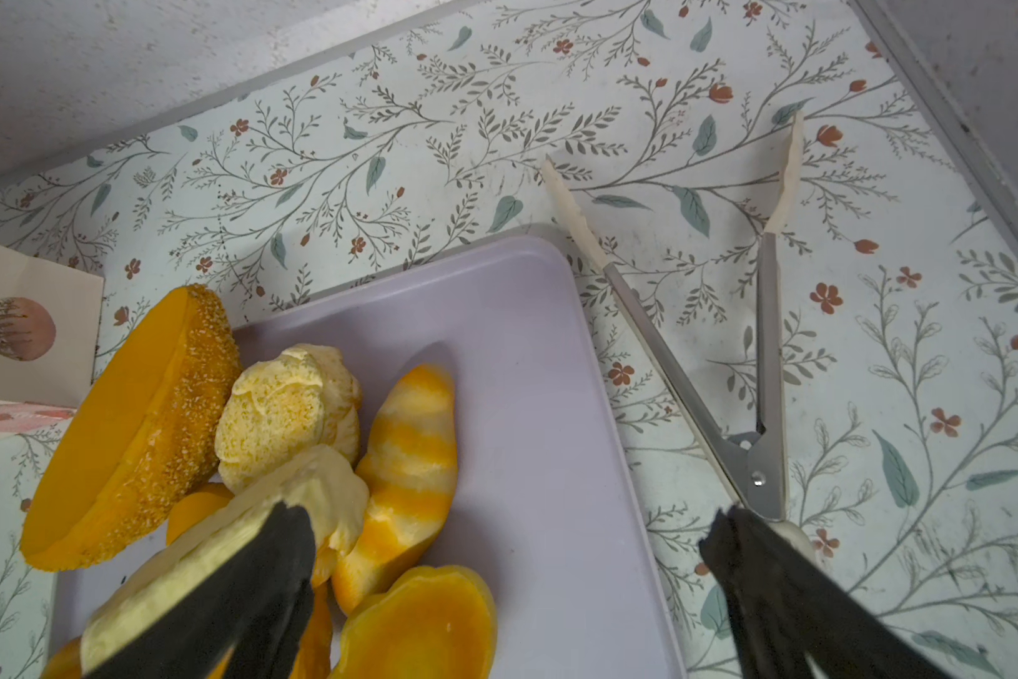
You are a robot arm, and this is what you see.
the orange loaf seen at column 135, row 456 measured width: 3.6 inches
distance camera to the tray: 11.2 inches
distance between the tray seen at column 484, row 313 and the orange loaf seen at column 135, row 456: 8.2 inches
